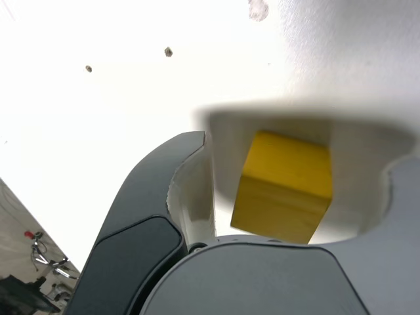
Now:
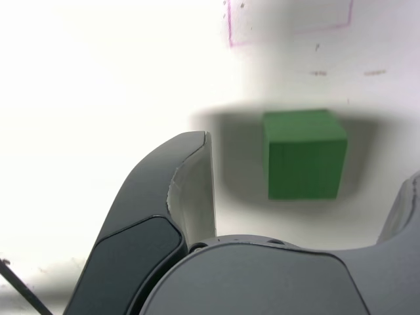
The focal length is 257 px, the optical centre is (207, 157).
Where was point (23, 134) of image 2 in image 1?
out of view
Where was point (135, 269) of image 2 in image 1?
on the gripper
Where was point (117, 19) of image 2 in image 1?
out of view
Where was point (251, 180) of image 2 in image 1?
out of view
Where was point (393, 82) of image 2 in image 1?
out of view
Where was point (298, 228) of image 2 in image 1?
out of view
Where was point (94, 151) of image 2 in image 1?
out of view
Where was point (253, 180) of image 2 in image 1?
out of view
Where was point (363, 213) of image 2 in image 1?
out of view
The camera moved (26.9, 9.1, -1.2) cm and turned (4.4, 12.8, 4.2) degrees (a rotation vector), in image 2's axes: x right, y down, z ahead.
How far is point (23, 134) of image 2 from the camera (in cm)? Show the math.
In image 1: out of view, so can't triangulate
Depth ≈ 19.4 cm
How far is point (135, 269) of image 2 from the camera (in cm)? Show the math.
In image 1: it moves with the camera, so can't triangulate
Depth ≈ 6.1 cm
